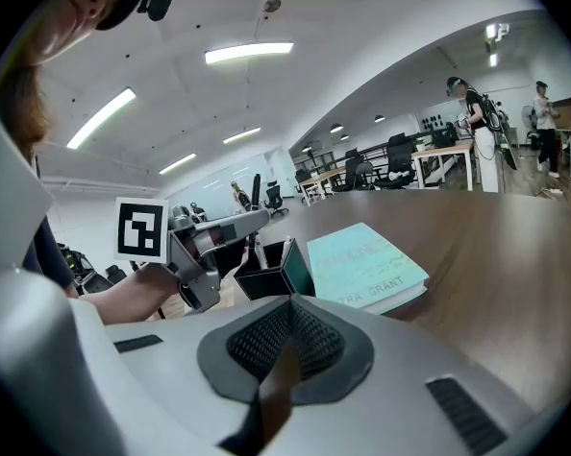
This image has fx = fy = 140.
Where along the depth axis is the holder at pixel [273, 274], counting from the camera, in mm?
About 203 mm
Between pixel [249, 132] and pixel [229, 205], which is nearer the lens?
Pixel [249, 132]
